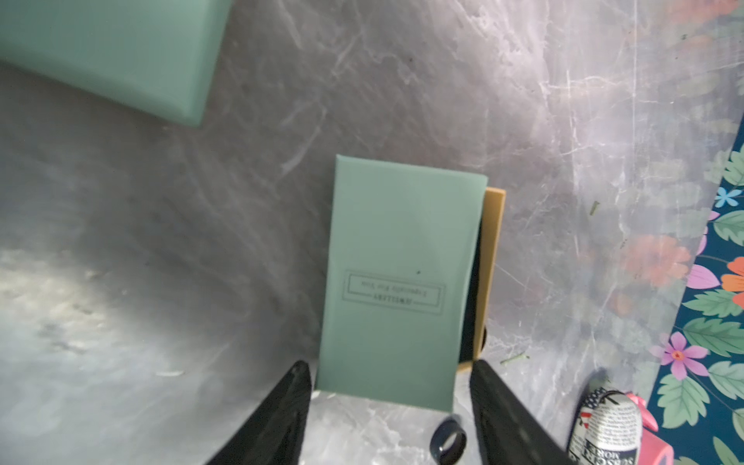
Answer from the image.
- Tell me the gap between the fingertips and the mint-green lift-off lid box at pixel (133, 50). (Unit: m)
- Approximately 0.105 meters
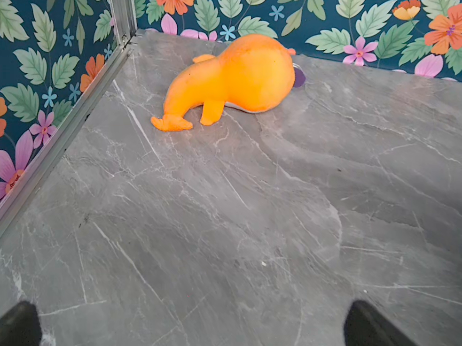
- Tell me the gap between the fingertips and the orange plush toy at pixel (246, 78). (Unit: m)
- Approximately 0.381 meters
